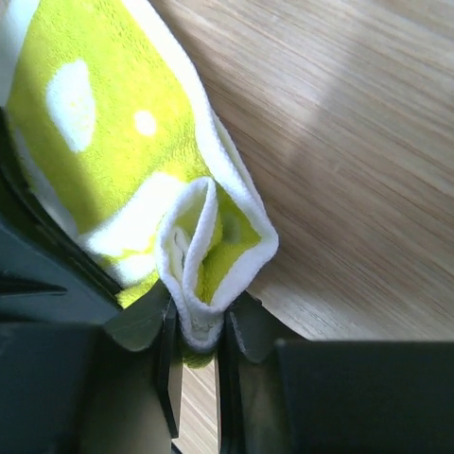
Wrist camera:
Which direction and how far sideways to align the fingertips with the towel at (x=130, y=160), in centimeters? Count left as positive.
2.6
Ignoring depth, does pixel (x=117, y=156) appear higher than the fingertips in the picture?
yes
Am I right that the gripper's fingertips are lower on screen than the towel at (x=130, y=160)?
yes
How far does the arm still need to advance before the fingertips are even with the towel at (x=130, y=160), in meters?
0.028
